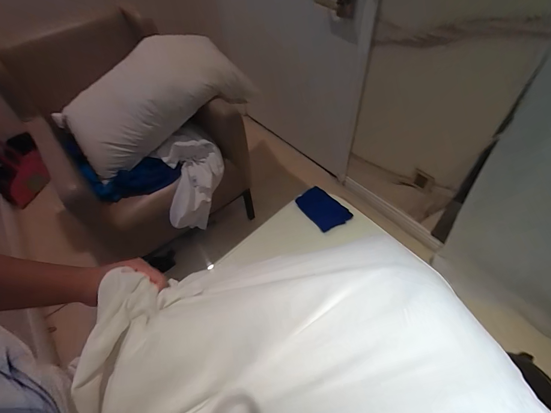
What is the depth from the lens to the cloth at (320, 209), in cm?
84.4
